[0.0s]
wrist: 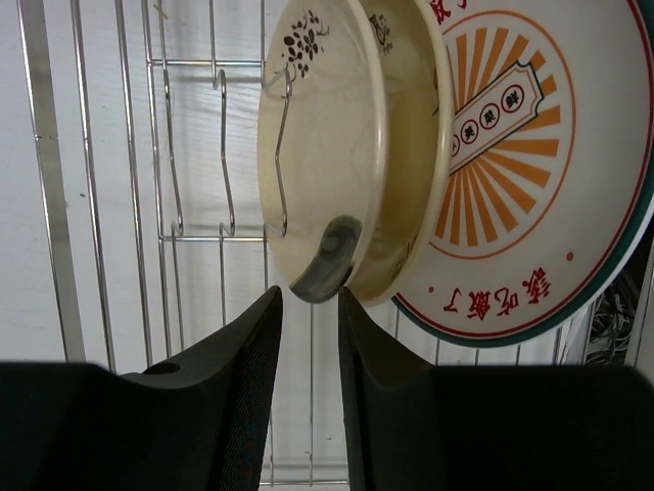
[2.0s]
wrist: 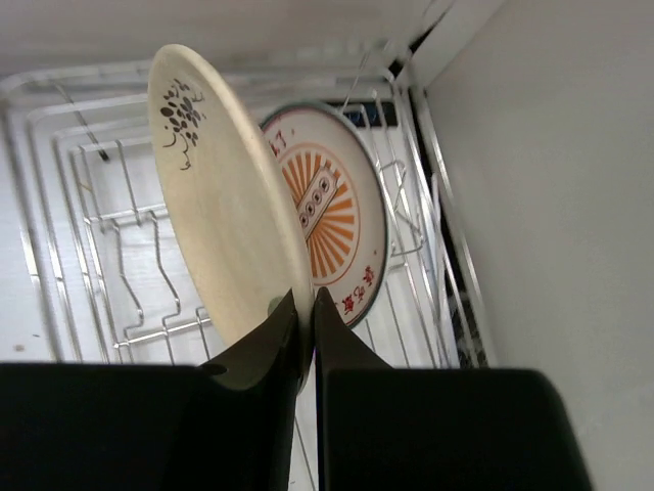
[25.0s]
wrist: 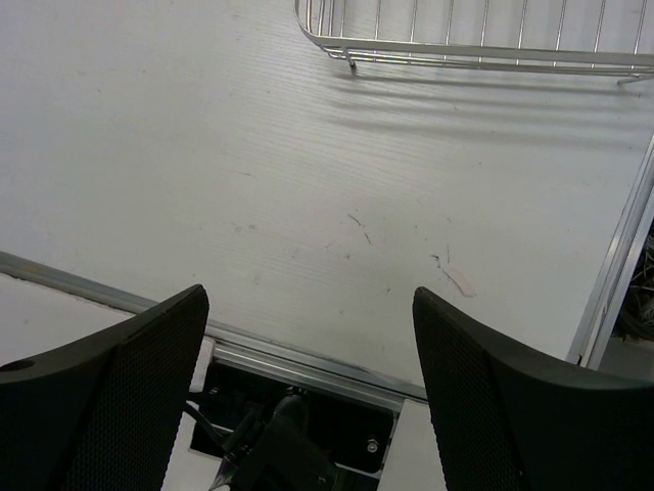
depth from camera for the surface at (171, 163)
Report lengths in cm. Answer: 40.3 centimetres.
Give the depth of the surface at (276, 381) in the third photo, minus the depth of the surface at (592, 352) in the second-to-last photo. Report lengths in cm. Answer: 8.1 centimetres.
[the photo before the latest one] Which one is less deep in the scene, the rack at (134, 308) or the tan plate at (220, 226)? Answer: The tan plate.
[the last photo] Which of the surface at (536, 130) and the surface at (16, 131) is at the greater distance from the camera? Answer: The surface at (16, 131).
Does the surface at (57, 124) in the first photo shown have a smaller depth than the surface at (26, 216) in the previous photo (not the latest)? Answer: Yes.
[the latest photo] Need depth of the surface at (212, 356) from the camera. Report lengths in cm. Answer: 42.0 centimetres.
